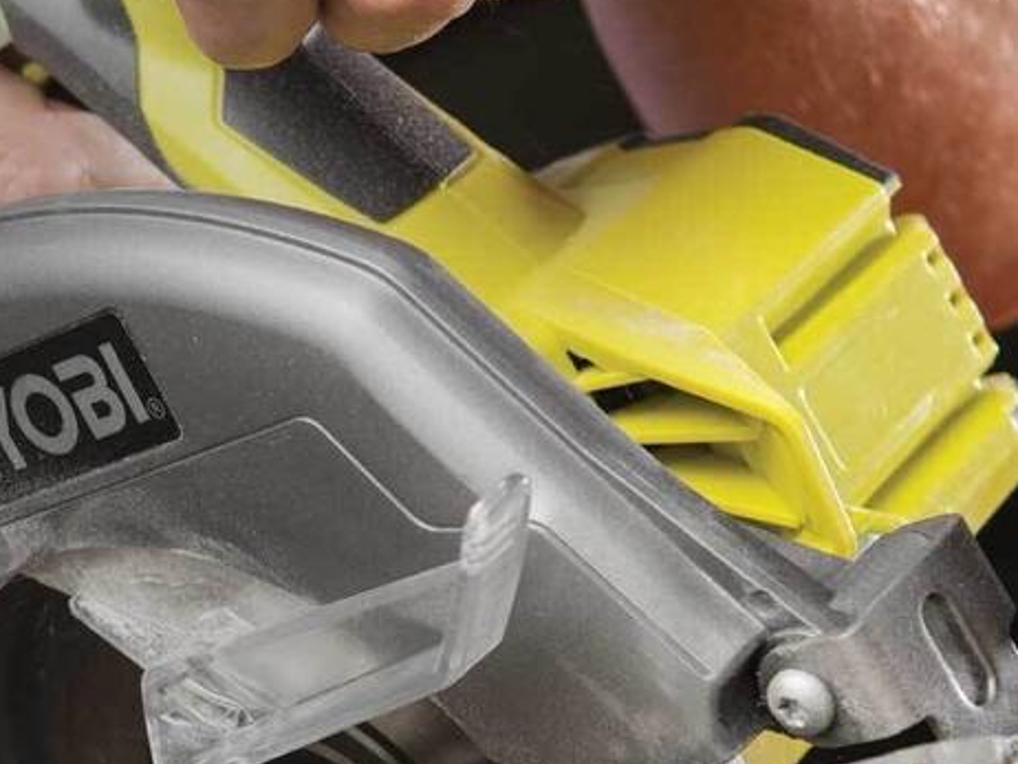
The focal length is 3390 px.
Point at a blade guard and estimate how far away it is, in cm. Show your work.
Location: (322, 652)
Edge pixels: (150, 727), (521, 573)
Size in the image = √((521 − 150)² + (727 − 573)²) = 402 px
True size ≈ 7.9 cm
Depth = focal length × true size / size in the image = 3390 × 7.9 / 402 = 66.6 cm
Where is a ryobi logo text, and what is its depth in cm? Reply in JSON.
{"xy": [42, 415], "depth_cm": 69.8}
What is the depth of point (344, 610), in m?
0.655
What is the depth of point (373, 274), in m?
0.652
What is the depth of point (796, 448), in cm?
67.4
